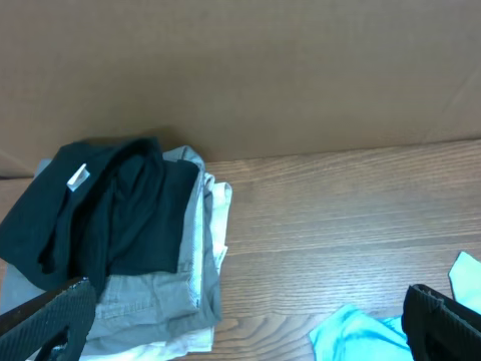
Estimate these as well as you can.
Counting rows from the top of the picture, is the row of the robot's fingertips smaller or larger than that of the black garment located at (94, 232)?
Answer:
larger
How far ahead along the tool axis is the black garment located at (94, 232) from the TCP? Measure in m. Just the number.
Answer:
0.233
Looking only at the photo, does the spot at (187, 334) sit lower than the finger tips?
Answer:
yes
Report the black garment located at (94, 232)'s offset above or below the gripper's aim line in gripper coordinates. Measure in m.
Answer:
0.141 down
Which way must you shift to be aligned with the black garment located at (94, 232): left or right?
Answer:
left
